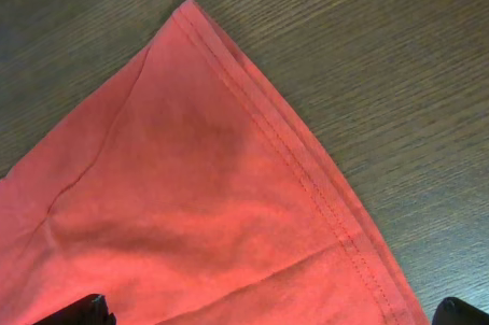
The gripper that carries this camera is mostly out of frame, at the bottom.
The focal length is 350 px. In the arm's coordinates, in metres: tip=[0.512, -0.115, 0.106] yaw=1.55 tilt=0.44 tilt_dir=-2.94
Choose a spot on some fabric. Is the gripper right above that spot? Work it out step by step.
Fabric: pixel (178, 208)
Where the gripper would land: (291, 246)
Offset right in the picture ≈ -0.067 m
Offset up in the picture ≈ 0.022 m
Picture right, in the arm's axes = (cos(yaw), sin(yaw)) = (cos(1.55), sin(1.55)) = (0.021, 1.000)
Picture up, in the arm's axes = (-sin(yaw), cos(yaw)) = (-1.000, 0.021)
Move = offset right × picture right + offset up × picture up = -0.067 × (0.021, 1.000) + 0.022 × (-1.000, 0.021) = (-0.023, -0.067) m
Target = tip + move = (0.512, -0.115) + (-0.023, -0.067) = (0.489, -0.182) m
Distance to move = √((-0.023)² + (-0.067)²) = 0.071 m
Lined up (within 0.02 m)? 0.071 ≥ 0.02, so no
